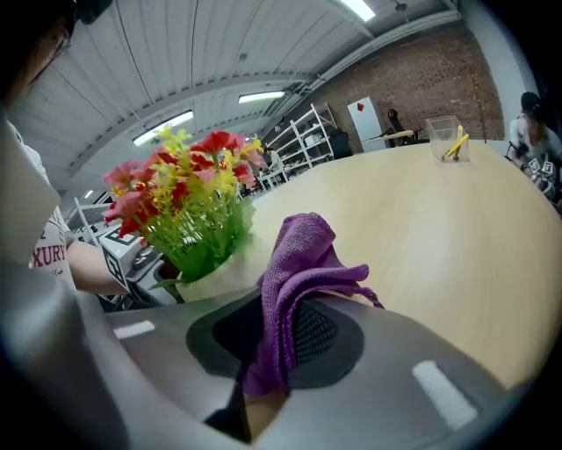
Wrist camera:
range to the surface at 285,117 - 4.1 metres
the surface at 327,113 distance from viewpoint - 3.1 metres
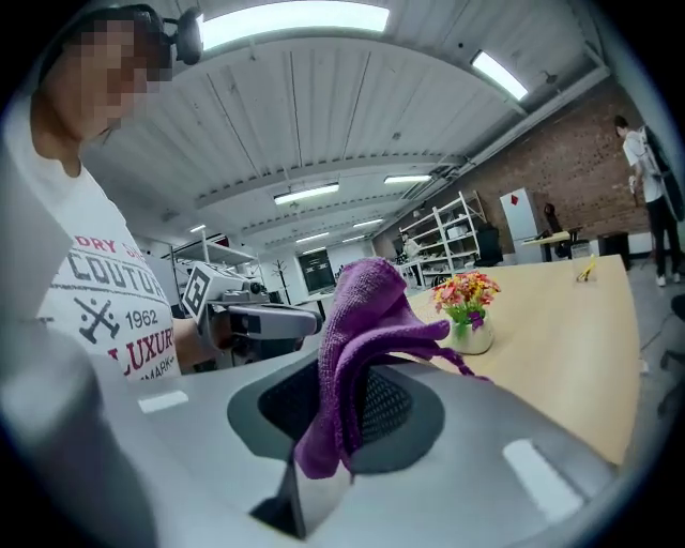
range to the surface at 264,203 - 3.3 metres
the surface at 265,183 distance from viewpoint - 2.4 metres
